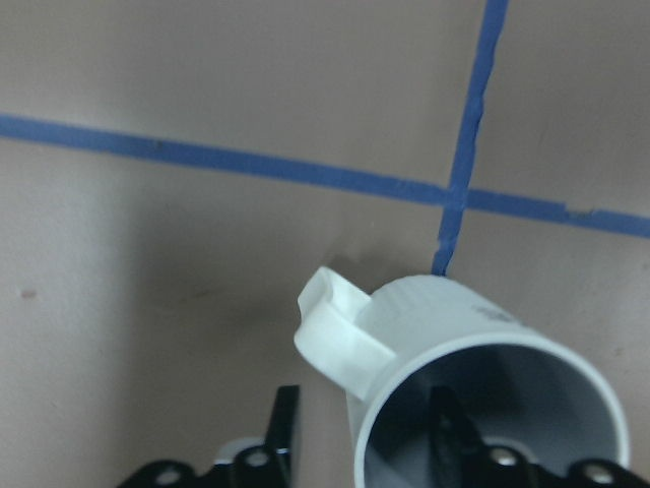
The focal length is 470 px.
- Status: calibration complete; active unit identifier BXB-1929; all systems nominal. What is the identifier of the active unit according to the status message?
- The identifier is BXB-1929.
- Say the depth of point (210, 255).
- 0.219 m
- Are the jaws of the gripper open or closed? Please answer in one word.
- Open
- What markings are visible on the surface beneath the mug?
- The surface is marked with blue lines that cross one another.
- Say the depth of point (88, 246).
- 0.215 m
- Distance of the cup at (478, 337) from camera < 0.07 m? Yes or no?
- no
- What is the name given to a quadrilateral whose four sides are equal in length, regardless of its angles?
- A quadrilateral with four sides of equal length is called a rhombus.
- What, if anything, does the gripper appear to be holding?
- The gripper does not appear to be holding anything, although it is very close to the white mug.
